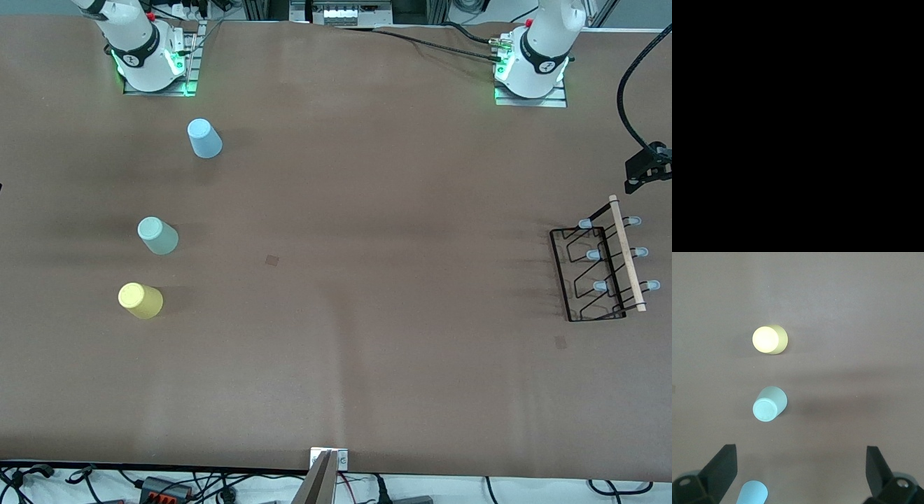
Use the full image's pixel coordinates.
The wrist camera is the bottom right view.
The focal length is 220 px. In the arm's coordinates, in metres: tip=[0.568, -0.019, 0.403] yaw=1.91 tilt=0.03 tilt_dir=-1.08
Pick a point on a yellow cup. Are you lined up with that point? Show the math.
Yellow cup: pixel (769, 340)
Going straight down, the gripper lands at: (817, 375)
Offset right in the picture ≈ -0.098 m
Offset up in the picture ≈ 0.088 m
Picture right, in the arm's axes = (cos(yaw), sin(yaw)) = (cos(1.91), sin(1.91)) = (-0.333, 0.943)
Picture up, in the arm's axes = (-sin(yaw), cos(yaw)) = (-0.943, -0.333)
Move = offset right × picture right + offset up × picture up = -0.098 × (-0.333, 0.943) + 0.088 × (-0.943, -0.333) = (-0.050, -0.122) m
Goal = tip + move = (0.568, -0.019) + (-0.050, -0.122) = (0.518, -0.141) m
Length of the move = √((-0.050)² + (-0.122)²) = 0.132 m
Lined up (within 0.02 m)? 0.132 ≥ 0.02, so no
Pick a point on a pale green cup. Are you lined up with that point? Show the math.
Pale green cup: pixel (769, 404)
Going straight down, the gripper lands at: (817, 375)
Offset right in the picture ≈ -0.104 m
Offset up in the picture ≈ -0.054 m
Picture right, in the arm's axes = (cos(yaw), sin(yaw)) = (cos(1.91), sin(1.91)) = (-0.333, 0.943)
Picture up, in the arm's axes = (-sin(yaw), cos(yaw)) = (-0.943, -0.333)
Move = offset right × picture right + offset up × picture up = -0.104 × (-0.333, 0.943) + (-0.054) × (-0.943, -0.333) = (0.086, -0.080) m
Goal = tip + move = (0.568, -0.019) + (0.086, -0.080) = (0.654, -0.099) m
Length of the move = √(0.086² + (-0.080)²) = 0.117 m
Lined up (within 0.02 m)? 0.117 ≥ 0.02, so no
